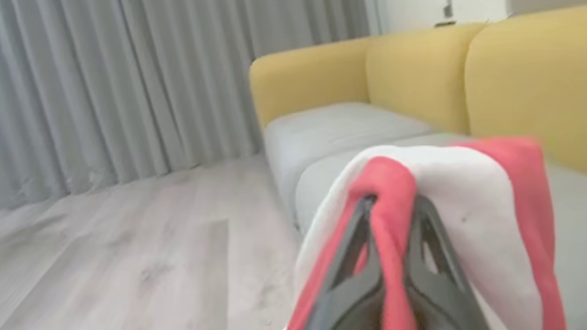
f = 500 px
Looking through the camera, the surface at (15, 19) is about 3.38 m away.
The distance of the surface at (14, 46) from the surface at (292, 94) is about 1.83 m.
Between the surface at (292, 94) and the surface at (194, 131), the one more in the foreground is the surface at (292, 94).
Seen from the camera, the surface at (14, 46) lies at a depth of 3.41 m.
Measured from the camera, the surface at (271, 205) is 2.37 m away.
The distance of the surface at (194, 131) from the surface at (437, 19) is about 1.92 m.
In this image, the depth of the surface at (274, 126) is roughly 2.53 m.
